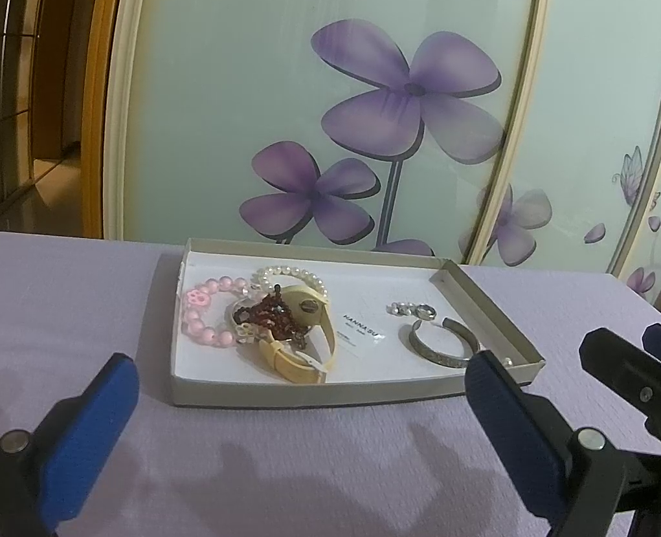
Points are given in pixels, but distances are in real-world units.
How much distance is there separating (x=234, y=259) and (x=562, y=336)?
1.240 ft

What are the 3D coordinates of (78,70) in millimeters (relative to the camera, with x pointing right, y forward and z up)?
(-2099, 2531, 1650)

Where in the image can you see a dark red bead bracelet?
[280,317]

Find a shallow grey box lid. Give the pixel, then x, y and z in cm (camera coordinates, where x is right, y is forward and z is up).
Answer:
[493,308], at (16.5, 37.8, -4.1)

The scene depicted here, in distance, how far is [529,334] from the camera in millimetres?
394

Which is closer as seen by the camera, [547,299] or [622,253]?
[547,299]

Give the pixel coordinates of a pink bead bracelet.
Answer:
(196, 323)

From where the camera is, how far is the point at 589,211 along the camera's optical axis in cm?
107.9

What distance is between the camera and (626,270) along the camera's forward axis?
4.174 feet

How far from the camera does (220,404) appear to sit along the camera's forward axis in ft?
0.75

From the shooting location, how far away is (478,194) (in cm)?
88.1

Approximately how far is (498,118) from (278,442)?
83.1 cm

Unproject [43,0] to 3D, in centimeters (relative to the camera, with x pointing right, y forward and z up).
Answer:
(-188.7, 166.3, 177.6)

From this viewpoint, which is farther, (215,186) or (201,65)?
(215,186)

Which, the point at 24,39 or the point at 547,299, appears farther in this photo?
the point at 24,39

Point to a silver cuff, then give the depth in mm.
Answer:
[438,347], 344 mm

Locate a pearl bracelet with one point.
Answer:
[307,277]

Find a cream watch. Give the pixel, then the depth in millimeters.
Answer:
(305, 363), 260 millimeters

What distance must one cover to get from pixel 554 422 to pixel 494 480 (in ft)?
0.63

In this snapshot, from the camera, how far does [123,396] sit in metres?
0.09

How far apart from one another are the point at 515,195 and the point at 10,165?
260.7 cm

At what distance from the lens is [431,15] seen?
0.64m

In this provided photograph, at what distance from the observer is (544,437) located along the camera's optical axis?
0.07 metres
